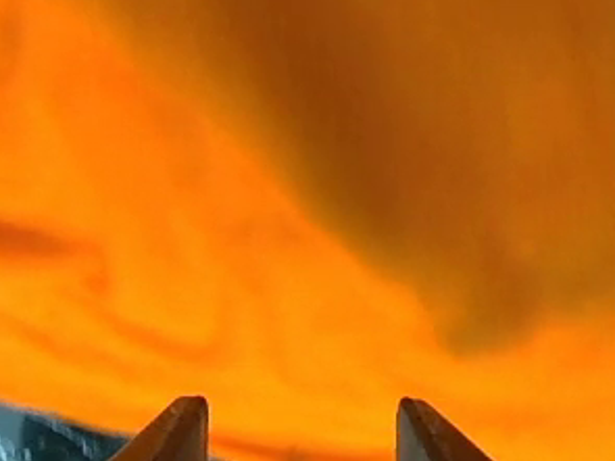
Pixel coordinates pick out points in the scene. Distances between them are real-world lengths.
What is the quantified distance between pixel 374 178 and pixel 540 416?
0.229 ft

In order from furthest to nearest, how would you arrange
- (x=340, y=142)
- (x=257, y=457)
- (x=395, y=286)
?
(x=257, y=457), (x=395, y=286), (x=340, y=142)

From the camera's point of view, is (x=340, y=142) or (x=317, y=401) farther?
(x=317, y=401)

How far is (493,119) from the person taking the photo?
0.115 meters

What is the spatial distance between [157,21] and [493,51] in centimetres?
4.8

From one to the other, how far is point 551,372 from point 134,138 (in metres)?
0.088

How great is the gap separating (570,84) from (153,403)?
160 mm

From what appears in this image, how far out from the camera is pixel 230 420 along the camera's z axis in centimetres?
22.1

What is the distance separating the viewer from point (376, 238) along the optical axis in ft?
0.465

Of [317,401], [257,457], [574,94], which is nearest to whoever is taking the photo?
[574,94]

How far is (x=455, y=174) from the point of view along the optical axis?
12.5 centimetres

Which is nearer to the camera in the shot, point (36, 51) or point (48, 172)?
point (36, 51)

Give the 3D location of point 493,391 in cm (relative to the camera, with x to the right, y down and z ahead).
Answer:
(3.8, 3.3, 16.6)

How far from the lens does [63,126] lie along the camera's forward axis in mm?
146

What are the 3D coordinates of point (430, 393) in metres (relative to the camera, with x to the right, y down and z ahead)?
(0.027, 0.036, 0.176)

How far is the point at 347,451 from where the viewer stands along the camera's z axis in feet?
0.696

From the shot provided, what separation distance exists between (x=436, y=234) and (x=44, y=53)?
0.070 m

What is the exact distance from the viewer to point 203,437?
13.6 centimetres

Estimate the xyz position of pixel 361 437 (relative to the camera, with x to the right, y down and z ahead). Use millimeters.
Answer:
(14, 53, 204)

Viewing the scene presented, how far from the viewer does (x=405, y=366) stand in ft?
0.562

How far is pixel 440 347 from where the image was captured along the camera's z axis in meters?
0.160

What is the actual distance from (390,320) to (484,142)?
5.2 cm

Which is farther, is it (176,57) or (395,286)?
(395,286)
